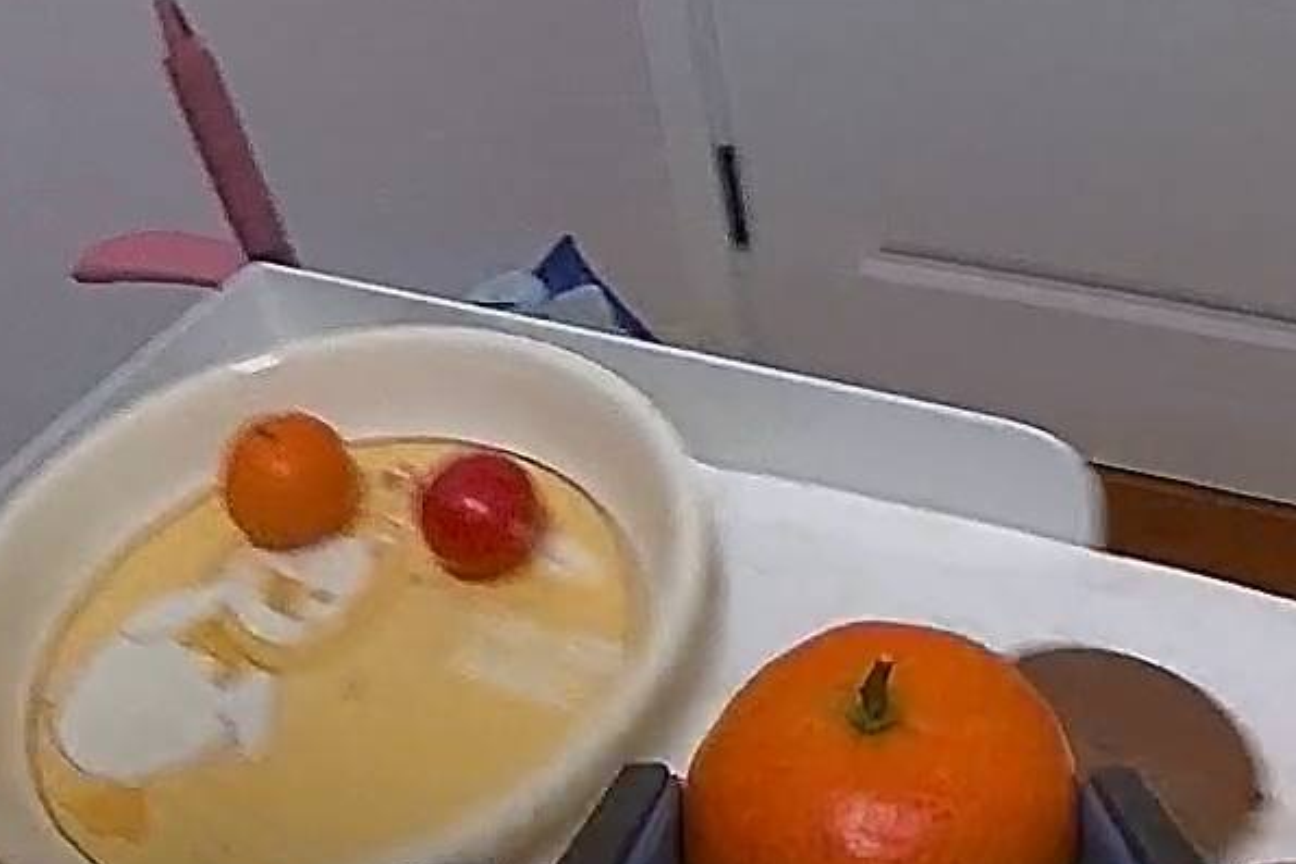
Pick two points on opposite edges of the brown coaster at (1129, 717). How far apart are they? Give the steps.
True span ~ 5.7 cm
Edge pixels: (1024, 653), (1256, 808)
Apparent span = sqrt((1256 - 1024)**2 + (808 - 653)**2) = 279 px
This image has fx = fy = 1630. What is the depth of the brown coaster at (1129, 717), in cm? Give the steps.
Distance from the camera = focal length * true span / apparent span = 1630 * 5.7 / 279 = 33.3 cm
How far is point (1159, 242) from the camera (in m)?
1.364
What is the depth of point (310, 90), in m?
1.087
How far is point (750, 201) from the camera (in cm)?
153.4
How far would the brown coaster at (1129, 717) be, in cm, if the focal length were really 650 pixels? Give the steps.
Distance from the camera = focal length * true span / apparent span = 650 * 5.7 / 279 = 13.3 cm
